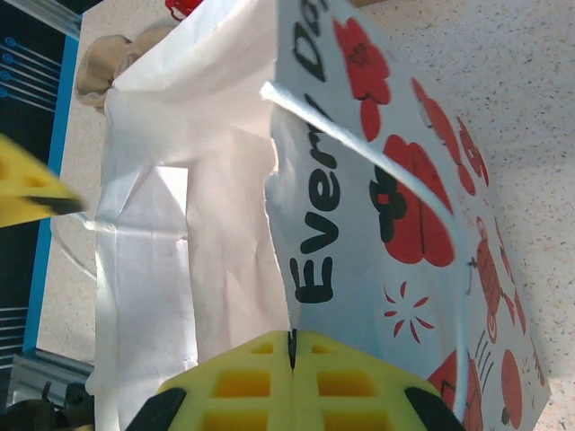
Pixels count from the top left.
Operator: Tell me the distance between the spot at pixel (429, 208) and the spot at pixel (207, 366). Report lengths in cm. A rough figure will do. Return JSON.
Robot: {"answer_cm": 11}
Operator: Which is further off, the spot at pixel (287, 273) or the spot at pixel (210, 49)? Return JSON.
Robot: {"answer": "spot at pixel (210, 49)"}
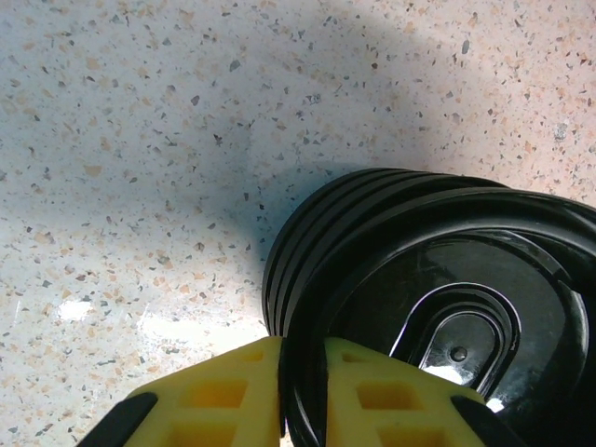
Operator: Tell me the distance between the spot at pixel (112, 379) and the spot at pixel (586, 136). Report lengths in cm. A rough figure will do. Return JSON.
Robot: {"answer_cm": 24}
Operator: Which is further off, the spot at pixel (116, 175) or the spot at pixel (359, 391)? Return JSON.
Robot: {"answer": "spot at pixel (116, 175)"}
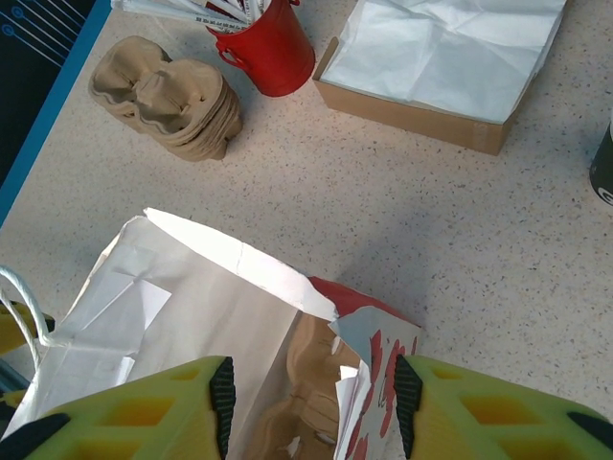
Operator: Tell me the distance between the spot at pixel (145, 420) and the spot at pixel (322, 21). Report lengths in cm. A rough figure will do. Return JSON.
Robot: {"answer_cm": 55}
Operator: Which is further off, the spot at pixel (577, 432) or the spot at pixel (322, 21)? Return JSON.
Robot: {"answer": "spot at pixel (322, 21)"}
